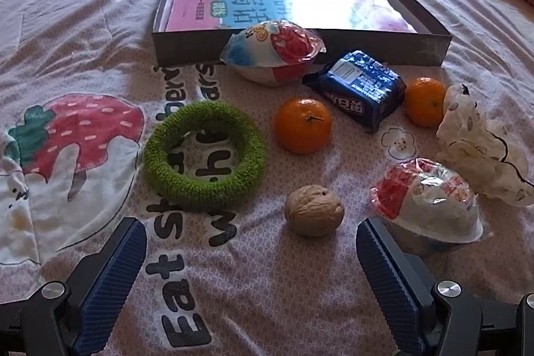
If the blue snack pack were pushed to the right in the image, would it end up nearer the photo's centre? no
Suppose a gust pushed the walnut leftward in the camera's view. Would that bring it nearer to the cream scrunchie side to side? no
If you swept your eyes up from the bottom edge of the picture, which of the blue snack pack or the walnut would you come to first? the walnut
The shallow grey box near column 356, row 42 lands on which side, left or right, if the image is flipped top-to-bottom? right
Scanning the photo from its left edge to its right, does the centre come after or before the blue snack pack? before
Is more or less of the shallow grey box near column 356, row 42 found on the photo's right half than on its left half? more
